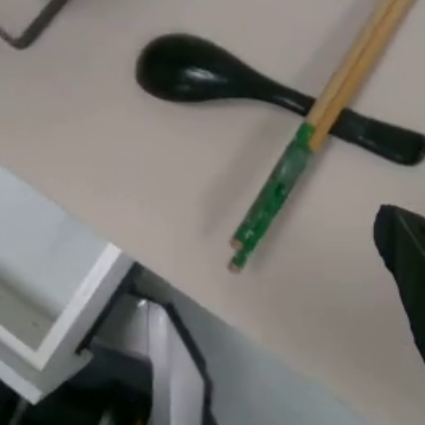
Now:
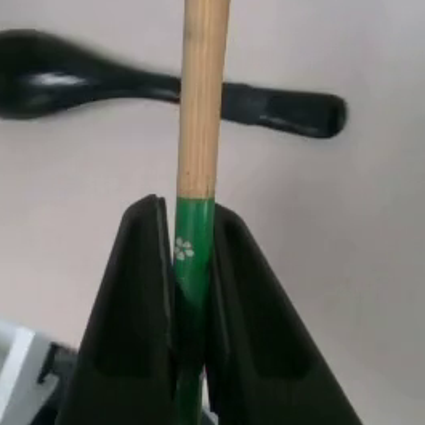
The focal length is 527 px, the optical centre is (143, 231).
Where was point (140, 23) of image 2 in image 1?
[276, 44]
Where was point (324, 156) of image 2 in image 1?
[403, 180]
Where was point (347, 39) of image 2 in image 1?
out of view
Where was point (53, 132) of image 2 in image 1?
[187, 114]
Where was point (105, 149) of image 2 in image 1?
[225, 137]
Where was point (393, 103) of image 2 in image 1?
out of view
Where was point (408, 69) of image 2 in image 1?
out of view
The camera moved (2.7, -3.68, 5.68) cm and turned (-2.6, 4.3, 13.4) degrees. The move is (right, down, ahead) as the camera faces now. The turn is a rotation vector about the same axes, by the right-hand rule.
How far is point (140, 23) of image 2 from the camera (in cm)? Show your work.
Same point in image 1: (276, 44)
Lens distortion: small
Without the rotation = (276, 44) rotated by (2.6, -4.3, -13.4) degrees = (187, -2)
Shift in x = 187 - 140 = 47 px
Pixels from centre = 187 - 143 = 44 px
Depth = (focal length * move right - pixels from centre * move ahead) / shift = (527 * 2.7 - 44 * 5.68) / 47 = (1422.9 - 249.92) / 47 = 1172.98 / 47 = 25.0 cm
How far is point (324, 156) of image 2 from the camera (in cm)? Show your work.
Same point in image 1: (403, 180)
Lens distortion: small
Without the rotation = (403, 180) rotated by (2.6, -4.3, -13.4) degrees = (337, 105)
Shift in y = 105 - 156 = -51 px
Pixels from centre = 105 - 231 = -126 px
Depth = (focal length * move down - pixels from centre * move ahead) / shift = (527 * (-3.68) - (-126) * 5.68) / (-51) = (-1939.36 - (-715.68)) / (-51) = -1223.68 / (-51) = 24.0 cm
